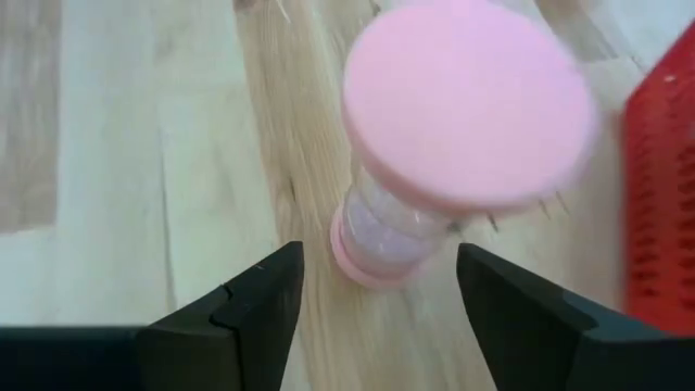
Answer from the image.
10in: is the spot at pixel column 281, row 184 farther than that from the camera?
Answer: Nope
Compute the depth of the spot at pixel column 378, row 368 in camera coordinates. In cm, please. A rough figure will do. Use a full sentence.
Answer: The camera is separated from the spot at pixel column 378, row 368 by 13cm.
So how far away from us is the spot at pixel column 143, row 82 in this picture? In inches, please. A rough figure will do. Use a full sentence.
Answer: The spot at pixel column 143, row 82 sits 7in from the camera.
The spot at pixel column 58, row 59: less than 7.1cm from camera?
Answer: Nope
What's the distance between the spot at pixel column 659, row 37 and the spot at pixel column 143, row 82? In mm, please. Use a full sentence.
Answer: distance from the spot at pixel column 659, row 37 to the spot at pixel column 143, row 82 is roughly 288mm
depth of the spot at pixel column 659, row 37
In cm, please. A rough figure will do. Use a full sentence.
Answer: The distance from the camera to the spot at pixel column 659, row 37 is 21cm.
